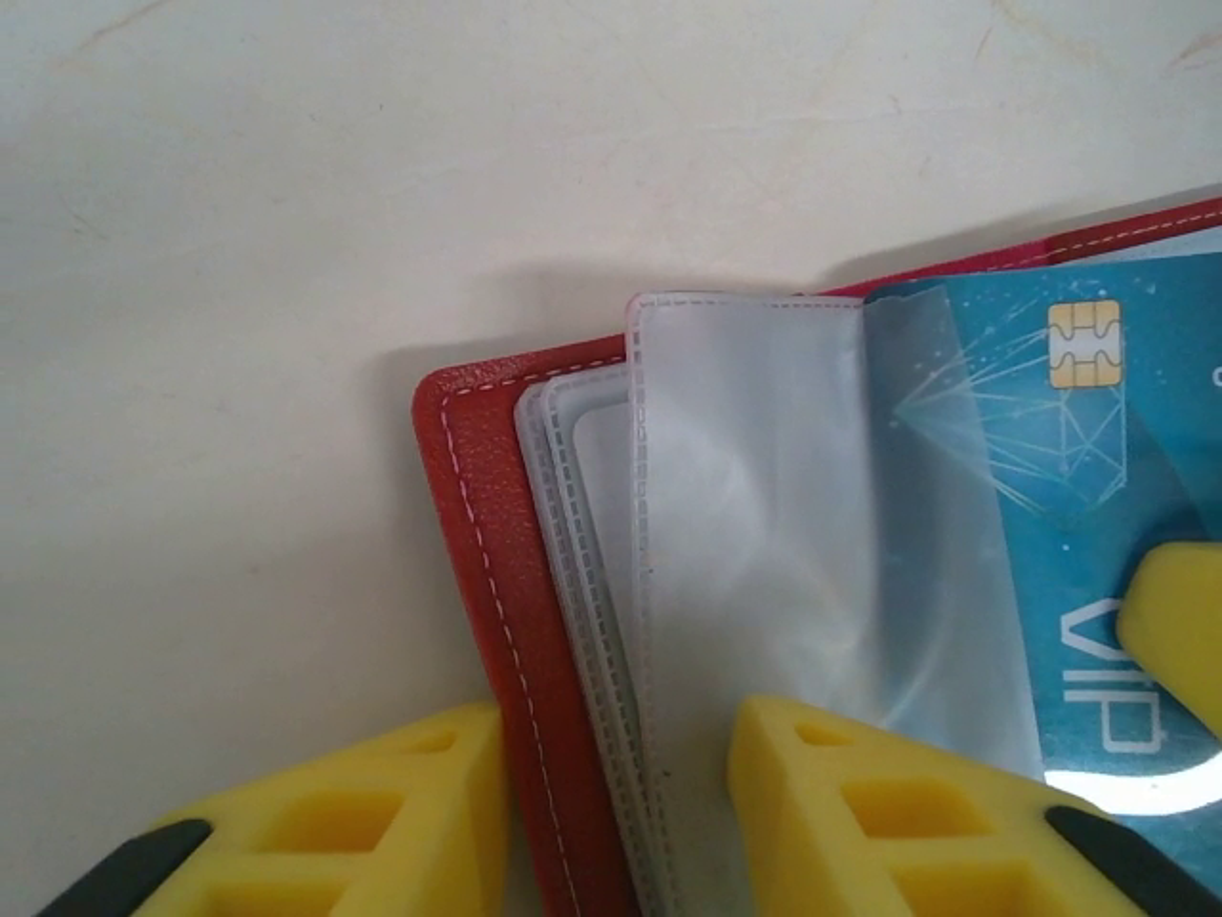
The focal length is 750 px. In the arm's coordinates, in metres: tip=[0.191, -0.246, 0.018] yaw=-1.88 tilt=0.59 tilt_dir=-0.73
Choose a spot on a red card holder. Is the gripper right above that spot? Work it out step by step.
Red card holder: pixel (464, 402)
Where the gripper would land: (624, 736)
Offset right in the picture ≈ -0.019 m
Offset up in the picture ≈ 0.041 m
Picture right, in the arm's axes = (cos(yaw), sin(yaw)) = (cos(-1.88), sin(-1.88)) = (-0.304, -0.953)
Picture up, in the arm's axes = (-sin(yaw), cos(yaw)) = (0.953, -0.304)
Move = offset right × picture right + offset up × picture up = -0.019 × (-0.304, -0.953) + 0.041 × (0.953, -0.304) = (0.045, 0.006) m
Target = tip + move = (0.191, -0.246) + (0.045, 0.006) = (0.236, -0.240) m
Length of the move = √(0.045² + 0.006²) = 0.045 m
Lined up (within 0.02 m)? 0.045 ≥ 0.02, so no
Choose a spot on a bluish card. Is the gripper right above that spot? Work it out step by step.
Bluish card: pixel (1066, 386)
Where the gripper would land: (624, 736)
Offset right in the picture ≈ 0.056 m
Offset up in the picture ≈ 0.043 m
Picture right, in the arm's axes = (cos(yaw), sin(yaw)) = (cos(-1.88), sin(-1.88)) = (-0.304, -0.953)
Picture up, in the arm's axes = (-sin(yaw), cos(yaw)) = (0.953, -0.304)
Move = offset right × picture right + offset up × picture up = 0.056 × (-0.304, -0.953) + 0.043 × (0.953, -0.304) = (0.024, -0.066) m
Target = tip + move = (0.191, -0.246) + (0.024, -0.066) = (0.215, -0.312) m
Length of the move = √(0.024² + (-0.066)²) = 0.070 m
Lined up (within 0.02 m)? 0.070 ≥ 0.02, so no
